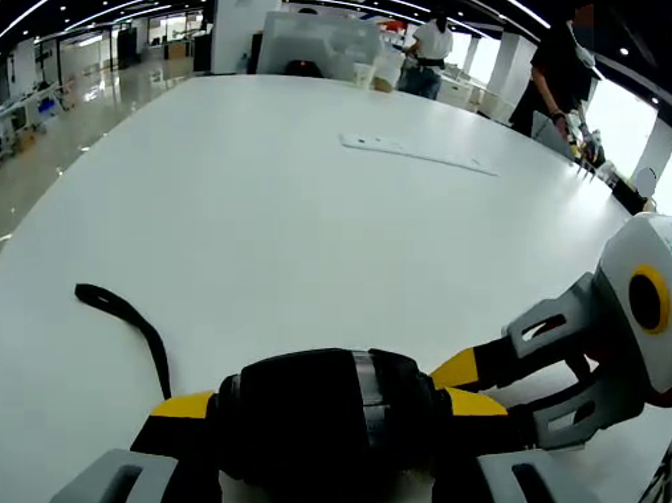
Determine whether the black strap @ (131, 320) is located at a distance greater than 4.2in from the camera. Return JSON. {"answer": true}
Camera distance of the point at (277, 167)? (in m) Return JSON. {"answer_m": 0.329}
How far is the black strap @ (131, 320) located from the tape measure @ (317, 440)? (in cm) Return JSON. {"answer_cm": 16.1}
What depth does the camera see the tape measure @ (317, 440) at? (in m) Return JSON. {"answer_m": 0.064}
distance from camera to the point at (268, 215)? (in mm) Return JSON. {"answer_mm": 261}
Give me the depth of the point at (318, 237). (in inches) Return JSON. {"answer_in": 9.8}
